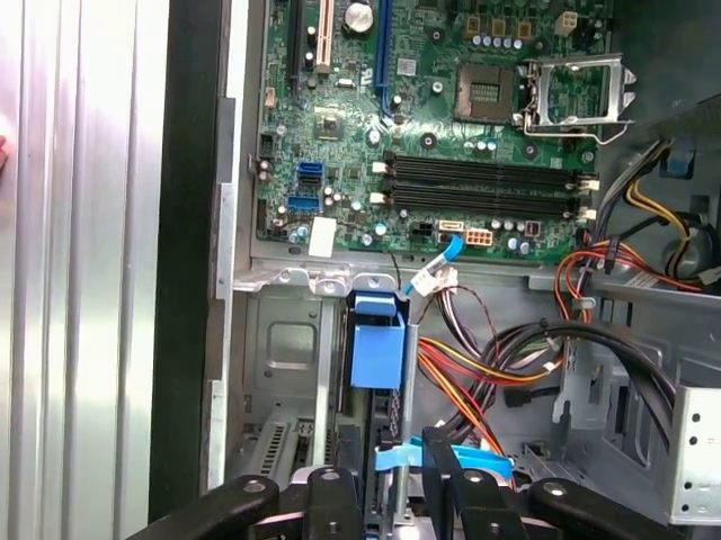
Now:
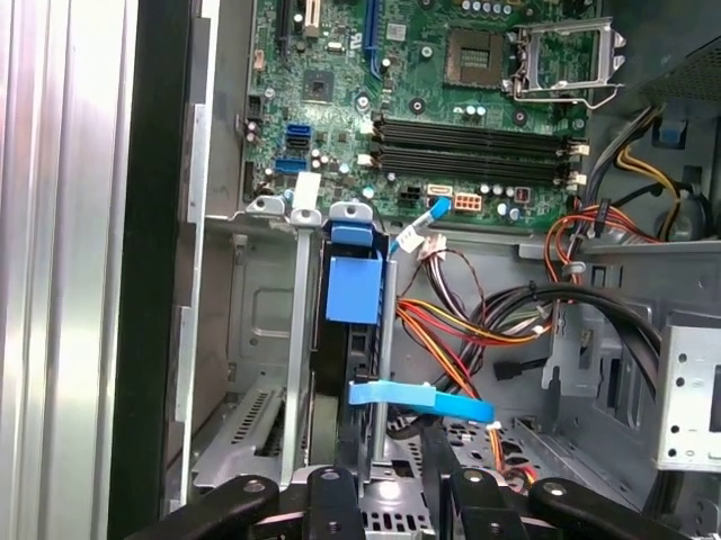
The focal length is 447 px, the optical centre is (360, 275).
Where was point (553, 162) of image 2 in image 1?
[563, 195]
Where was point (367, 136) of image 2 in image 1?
[379, 173]
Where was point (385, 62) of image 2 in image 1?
[397, 99]
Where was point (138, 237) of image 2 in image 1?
[169, 317]
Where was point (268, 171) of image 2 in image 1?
[281, 209]
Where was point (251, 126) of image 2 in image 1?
[264, 165]
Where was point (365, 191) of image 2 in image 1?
[377, 228]
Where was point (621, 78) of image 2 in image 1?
[631, 114]
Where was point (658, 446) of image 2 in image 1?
[672, 501]
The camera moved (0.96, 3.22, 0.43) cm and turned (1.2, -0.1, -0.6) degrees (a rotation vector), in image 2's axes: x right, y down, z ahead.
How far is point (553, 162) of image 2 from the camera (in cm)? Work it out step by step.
In image 1: (563, 195)
Lens distortion: small
With the camera's turn undone = (563, 195) rotated by (-1.2, 0.1, 0.6) degrees = (564, 207)
Parallax in y = 207 − 162 = 45 px
Pixels from centre = 207 − 275 = -68 px
Depth = (focal length × move down − pixels from centre × move ahead) ÷ parallax = (447 × 3.22 − (-68) × 0.43) ÷ 45 = (1439.34 − (-29.24)) ÷ 45 = 1468.58 ÷ 45 = 32.6 cm
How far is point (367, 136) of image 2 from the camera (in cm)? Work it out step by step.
In image 1: (379, 173)
Lens distortion: small
With the camera's turn undone = (379, 173) rotated by (-1.2, 0.1, 0.6) degrees = (381, 183)
Parallax in y = 183 − 136 = 47 px
Pixels from centre = 183 − 275 = -92 px
Depth = (focal length × move down − pixels from centre × move ahead) ÷ parallax = (447 × 3.22 − (-92) × 0.43) ÷ 47 = (1439.34 − (-39.56)) ÷ 47 = 1478.9 ÷ 47 = 31.5 cm
